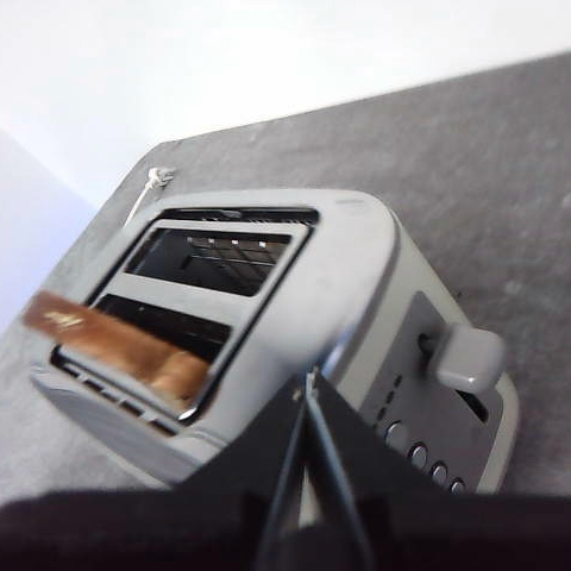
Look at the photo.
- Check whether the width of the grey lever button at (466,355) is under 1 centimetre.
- No
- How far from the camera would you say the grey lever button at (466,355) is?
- Roughly 0.216 metres.
